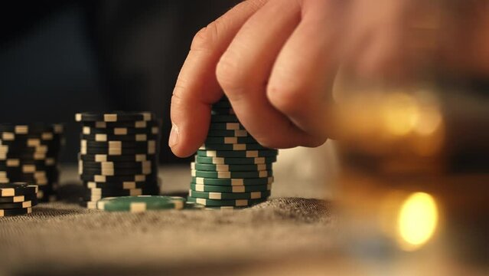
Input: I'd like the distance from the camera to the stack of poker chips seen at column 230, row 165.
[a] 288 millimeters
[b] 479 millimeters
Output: b
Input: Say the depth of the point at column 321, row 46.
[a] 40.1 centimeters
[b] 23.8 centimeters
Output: a
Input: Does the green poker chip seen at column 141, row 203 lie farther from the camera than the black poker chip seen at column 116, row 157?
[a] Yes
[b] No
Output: b
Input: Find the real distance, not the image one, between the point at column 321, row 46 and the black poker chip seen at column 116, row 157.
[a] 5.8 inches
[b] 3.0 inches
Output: a
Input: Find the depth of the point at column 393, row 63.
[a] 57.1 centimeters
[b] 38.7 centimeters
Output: b
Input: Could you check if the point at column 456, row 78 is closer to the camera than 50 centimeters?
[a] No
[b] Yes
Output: b
